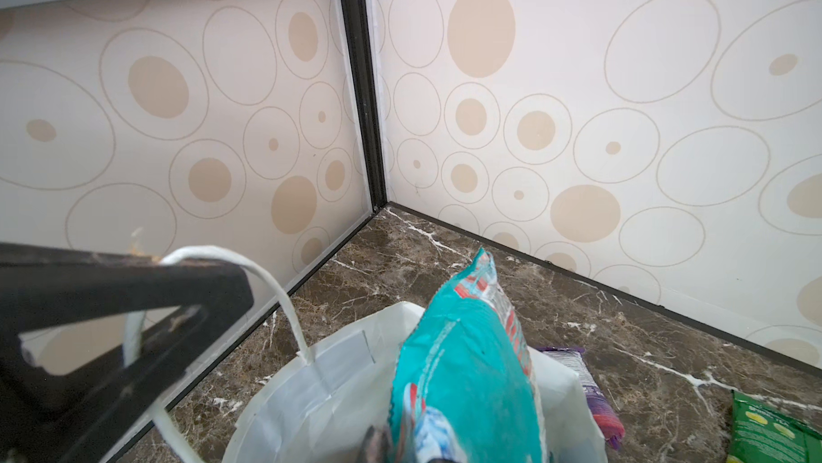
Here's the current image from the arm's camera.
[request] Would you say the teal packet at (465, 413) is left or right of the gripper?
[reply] right
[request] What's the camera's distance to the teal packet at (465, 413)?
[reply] ~8.7cm
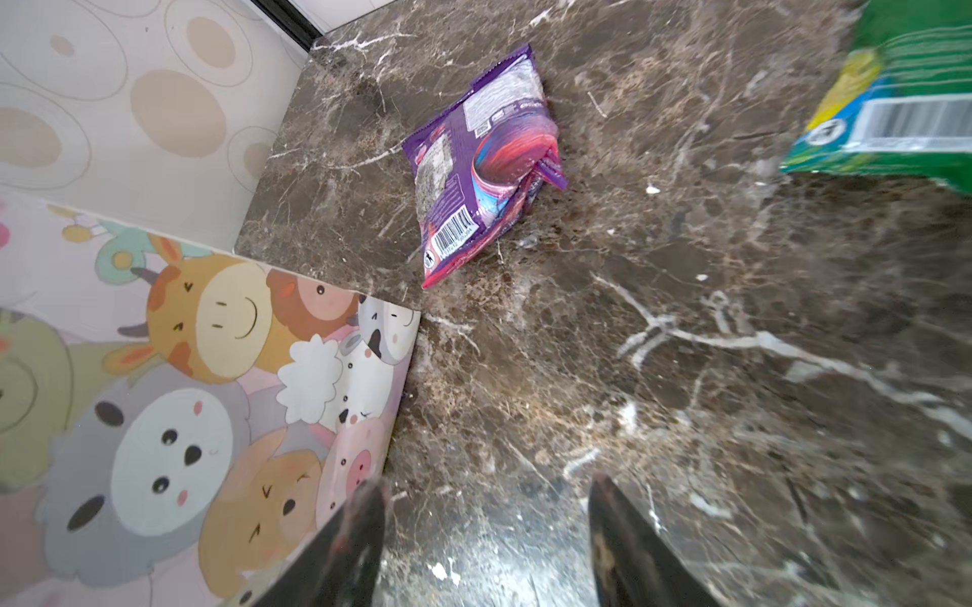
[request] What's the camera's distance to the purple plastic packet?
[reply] ~21.5cm
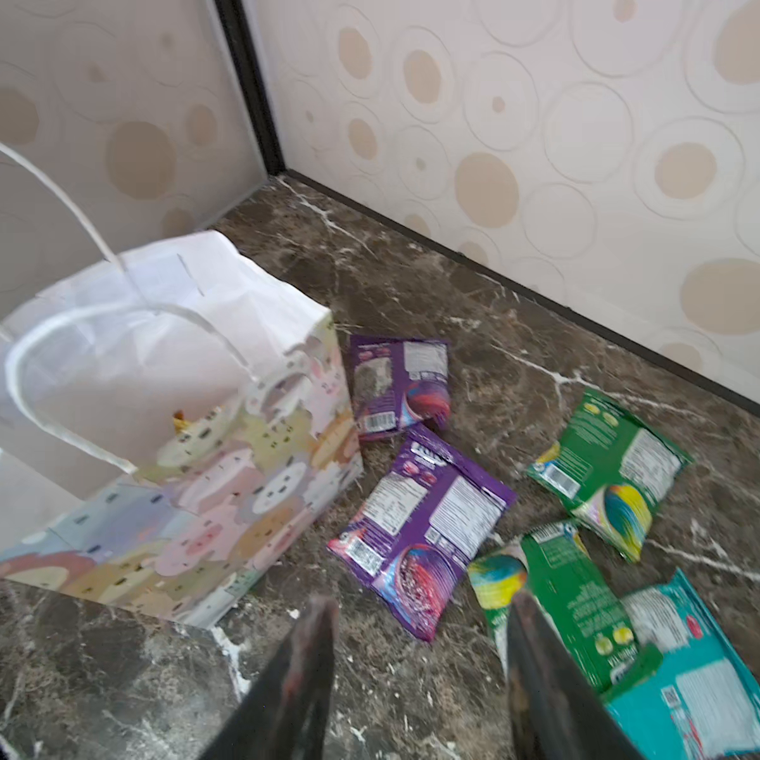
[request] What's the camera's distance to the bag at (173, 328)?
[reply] ~33.9cm
